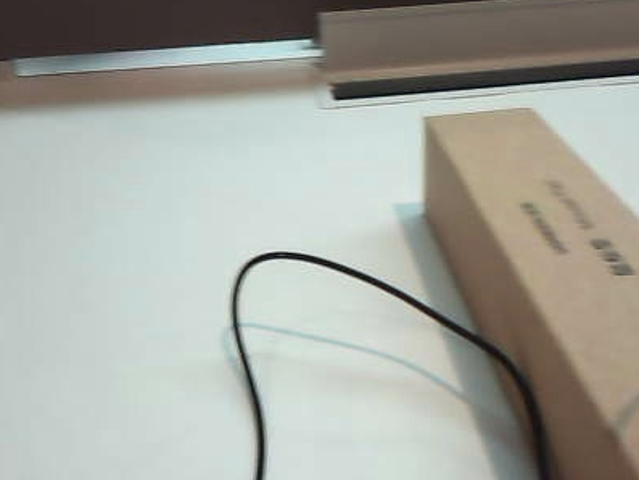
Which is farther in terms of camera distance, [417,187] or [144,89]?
[144,89]

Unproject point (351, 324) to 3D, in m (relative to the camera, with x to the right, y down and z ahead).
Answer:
(0.016, 0.043, 0.370)

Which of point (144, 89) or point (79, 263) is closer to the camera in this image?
point (79, 263)

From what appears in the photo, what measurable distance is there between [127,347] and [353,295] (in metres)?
0.119

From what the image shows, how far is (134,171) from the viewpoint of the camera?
1.805ft

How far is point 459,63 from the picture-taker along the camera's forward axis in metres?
0.746

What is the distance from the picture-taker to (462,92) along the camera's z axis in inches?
26.60

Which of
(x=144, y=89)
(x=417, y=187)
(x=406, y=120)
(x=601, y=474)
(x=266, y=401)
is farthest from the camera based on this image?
(x=144, y=89)

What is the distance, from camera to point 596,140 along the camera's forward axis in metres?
0.566

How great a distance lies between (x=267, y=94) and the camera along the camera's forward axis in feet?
2.267

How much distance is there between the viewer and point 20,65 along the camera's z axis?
775mm

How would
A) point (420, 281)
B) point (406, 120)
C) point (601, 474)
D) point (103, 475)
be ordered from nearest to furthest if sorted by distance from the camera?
point (601, 474)
point (103, 475)
point (420, 281)
point (406, 120)

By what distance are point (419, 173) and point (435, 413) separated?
0.810 feet

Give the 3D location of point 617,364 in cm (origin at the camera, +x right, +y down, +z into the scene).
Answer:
(9.7, 4.1, 23.5)

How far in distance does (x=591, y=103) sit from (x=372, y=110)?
189 millimetres

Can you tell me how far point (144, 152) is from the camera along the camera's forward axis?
58.1 cm

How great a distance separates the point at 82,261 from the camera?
43.9 centimetres

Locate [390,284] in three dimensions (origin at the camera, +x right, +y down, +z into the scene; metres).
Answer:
(0.039, 0.024, 0.401)

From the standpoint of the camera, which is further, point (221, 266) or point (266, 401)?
point (221, 266)

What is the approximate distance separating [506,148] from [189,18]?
455 mm

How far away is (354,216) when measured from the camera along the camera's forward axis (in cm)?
47.2

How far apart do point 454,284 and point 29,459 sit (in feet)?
0.742

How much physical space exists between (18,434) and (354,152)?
1.081ft
